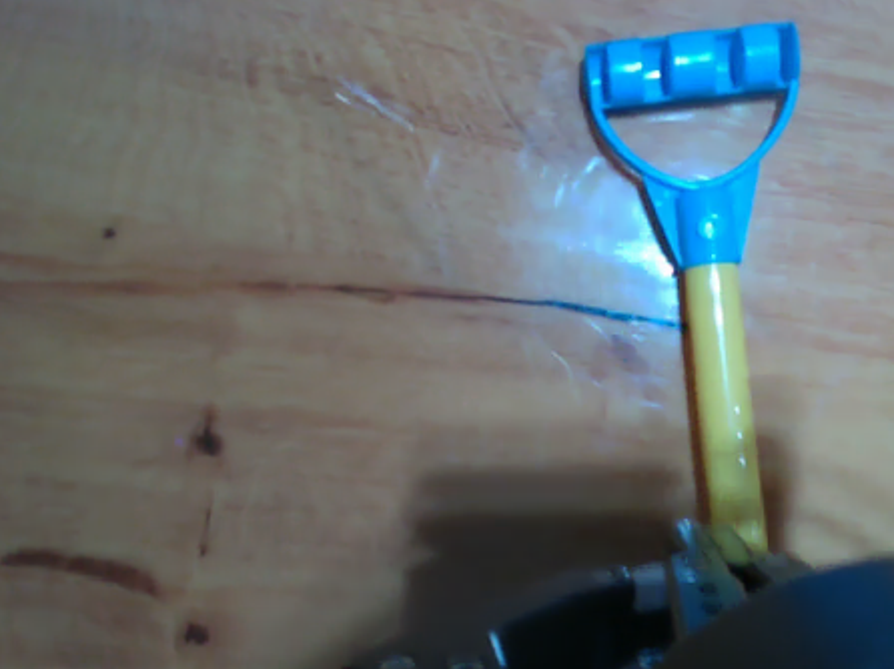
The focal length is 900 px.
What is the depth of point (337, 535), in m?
0.347
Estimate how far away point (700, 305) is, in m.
0.324
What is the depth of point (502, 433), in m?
0.346
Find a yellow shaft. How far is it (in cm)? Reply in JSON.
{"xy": [714, 313], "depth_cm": 32.3}
